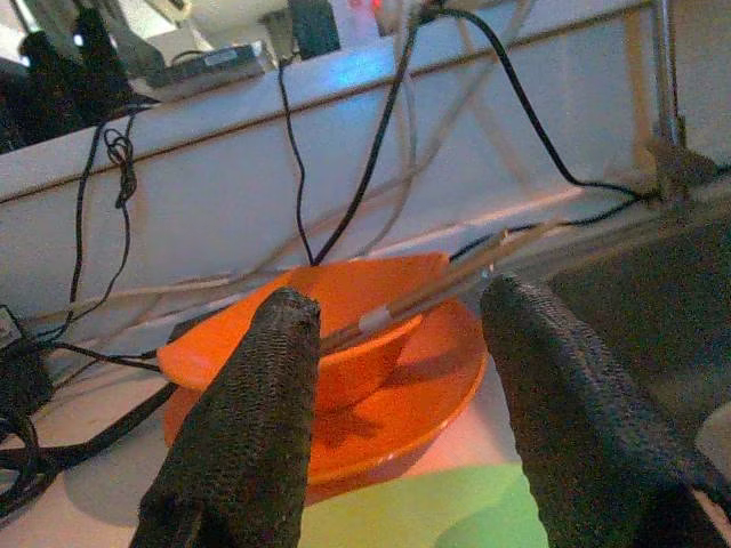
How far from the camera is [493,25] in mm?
425

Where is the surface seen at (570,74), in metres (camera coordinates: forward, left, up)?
(0.460, -0.203, 0.202)

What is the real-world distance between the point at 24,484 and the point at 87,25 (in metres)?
0.404

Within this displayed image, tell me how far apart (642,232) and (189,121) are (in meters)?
0.443

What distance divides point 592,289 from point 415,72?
0.262 metres

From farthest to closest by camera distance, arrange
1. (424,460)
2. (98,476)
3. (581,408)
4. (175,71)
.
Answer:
(175,71)
(98,476)
(424,460)
(581,408)

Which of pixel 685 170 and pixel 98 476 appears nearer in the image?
pixel 98 476

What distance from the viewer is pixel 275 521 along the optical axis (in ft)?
0.210

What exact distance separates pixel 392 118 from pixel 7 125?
385 millimetres

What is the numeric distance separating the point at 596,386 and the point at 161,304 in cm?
47.3

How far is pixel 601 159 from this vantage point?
48.9 centimetres

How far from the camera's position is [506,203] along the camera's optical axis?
49.6 cm

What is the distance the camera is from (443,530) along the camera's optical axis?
0.183 meters

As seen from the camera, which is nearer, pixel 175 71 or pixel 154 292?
pixel 175 71

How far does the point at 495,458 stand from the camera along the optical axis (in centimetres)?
22.5

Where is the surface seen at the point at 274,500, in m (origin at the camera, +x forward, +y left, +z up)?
(0.064, 0.013, -0.031)

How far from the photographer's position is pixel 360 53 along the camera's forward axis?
42.6 centimetres

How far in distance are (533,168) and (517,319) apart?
441mm

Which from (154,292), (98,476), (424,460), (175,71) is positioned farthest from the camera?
(154,292)

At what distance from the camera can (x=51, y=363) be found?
45.6cm

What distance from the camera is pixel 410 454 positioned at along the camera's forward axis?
0.241 m

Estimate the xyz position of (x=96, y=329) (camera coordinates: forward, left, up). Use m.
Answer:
(0.469, 0.276, -0.055)
